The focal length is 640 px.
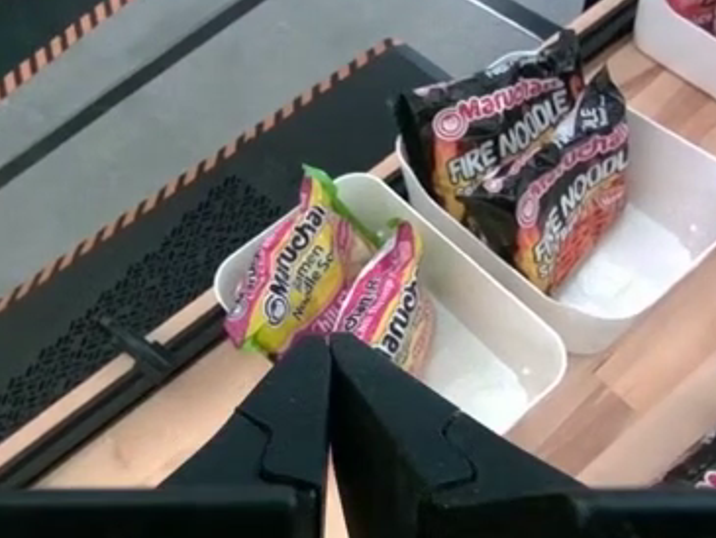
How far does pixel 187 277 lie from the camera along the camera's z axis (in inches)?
33.00

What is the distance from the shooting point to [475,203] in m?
0.410

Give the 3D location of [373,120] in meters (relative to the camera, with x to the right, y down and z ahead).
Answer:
(0.034, -0.376, 1.625)

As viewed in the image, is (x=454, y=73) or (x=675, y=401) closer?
(x=675, y=401)

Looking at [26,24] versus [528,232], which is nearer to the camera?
[528,232]

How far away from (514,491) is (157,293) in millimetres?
823

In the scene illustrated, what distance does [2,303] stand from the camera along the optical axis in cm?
149.3

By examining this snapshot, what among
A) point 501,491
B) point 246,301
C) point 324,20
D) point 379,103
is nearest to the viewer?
point 501,491

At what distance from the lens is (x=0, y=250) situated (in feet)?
5.179

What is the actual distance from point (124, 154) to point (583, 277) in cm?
149.9

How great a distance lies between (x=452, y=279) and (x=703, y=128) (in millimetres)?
262

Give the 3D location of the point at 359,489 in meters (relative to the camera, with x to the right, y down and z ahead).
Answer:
(0.000, 0.028, 0.083)

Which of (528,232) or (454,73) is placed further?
(454,73)

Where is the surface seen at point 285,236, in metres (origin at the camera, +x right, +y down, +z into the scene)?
(-0.048, -0.021, 0.408)

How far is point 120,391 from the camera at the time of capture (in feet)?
1.509

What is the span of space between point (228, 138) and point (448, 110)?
4.328 feet

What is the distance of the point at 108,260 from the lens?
1528 mm

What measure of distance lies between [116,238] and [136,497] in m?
1.644

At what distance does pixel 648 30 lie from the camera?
1.859ft

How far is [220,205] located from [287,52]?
107.4cm

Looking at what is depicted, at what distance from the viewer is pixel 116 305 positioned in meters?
0.828

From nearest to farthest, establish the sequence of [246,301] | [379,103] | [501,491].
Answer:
[501,491] < [246,301] < [379,103]

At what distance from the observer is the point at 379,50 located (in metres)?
1.755
